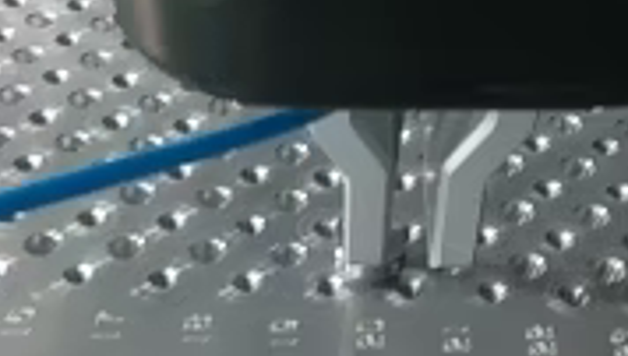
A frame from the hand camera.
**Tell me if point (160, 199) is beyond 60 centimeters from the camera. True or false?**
false

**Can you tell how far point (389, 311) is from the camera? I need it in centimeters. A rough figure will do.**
about 25 centimeters

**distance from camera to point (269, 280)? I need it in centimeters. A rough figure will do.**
about 26 centimeters

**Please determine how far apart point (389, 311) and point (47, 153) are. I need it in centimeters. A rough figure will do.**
about 10 centimeters

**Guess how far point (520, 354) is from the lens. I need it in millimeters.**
about 244 millimeters

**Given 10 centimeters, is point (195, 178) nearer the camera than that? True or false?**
false

